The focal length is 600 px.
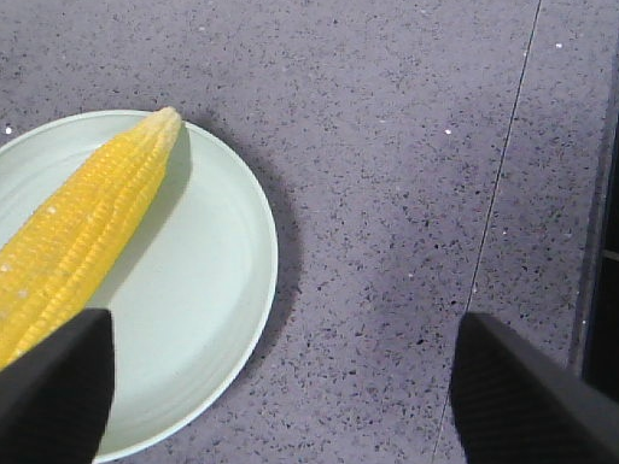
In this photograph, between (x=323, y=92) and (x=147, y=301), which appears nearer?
(x=147, y=301)

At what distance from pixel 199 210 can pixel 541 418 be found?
0.283 m

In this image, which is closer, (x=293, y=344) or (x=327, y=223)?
(x=293, y=344)

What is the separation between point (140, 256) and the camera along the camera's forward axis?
1.116ft

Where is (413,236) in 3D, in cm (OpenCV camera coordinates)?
(6.0, 0.3, 35.0)

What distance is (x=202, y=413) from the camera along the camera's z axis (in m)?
0.309

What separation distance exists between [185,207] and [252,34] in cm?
14.6

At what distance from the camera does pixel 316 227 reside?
0.353 metres

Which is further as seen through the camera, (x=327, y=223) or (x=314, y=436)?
(x=327, y=223)

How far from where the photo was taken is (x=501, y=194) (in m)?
0.361

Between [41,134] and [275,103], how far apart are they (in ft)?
0.480

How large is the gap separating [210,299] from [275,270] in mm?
44

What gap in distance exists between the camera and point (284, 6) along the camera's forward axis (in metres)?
0.428

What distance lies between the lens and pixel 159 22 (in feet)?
1.388

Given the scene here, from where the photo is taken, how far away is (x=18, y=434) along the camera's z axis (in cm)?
7.8

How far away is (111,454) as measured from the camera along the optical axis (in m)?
0.275

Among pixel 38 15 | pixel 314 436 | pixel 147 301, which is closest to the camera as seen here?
pixel 314 436

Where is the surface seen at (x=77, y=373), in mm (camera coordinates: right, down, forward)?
(-37, 23, 97)

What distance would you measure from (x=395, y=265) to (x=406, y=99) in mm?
119

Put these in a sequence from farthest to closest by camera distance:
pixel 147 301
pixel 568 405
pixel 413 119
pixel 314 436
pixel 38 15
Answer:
pixel 38 15
pixel 413 119
pixel 147 301
pixel 314 436
pixel 568 405

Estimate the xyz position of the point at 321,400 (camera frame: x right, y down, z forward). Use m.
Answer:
(0.006, 0.087, 0.312)

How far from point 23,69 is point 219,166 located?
0.567ft

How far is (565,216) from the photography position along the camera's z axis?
355mm
